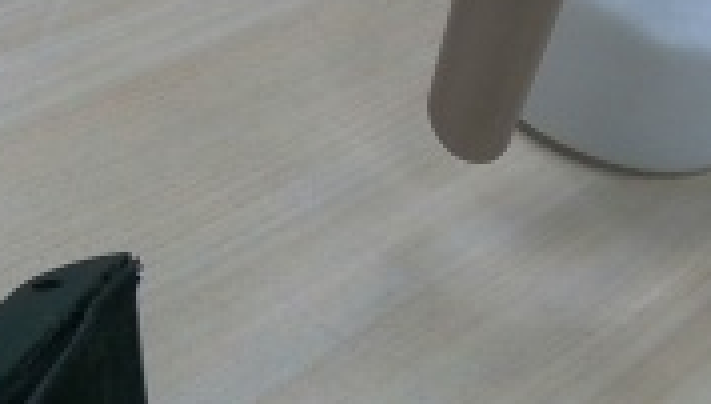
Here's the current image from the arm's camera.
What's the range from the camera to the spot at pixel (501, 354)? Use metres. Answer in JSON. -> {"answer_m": 0.158}
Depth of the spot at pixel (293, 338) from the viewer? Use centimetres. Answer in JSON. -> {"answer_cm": 15.6}
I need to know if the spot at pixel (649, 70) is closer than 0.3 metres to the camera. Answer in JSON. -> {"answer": true}
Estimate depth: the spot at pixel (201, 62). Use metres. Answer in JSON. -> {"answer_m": 0.199}
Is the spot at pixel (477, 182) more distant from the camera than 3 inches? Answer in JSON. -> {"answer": true}
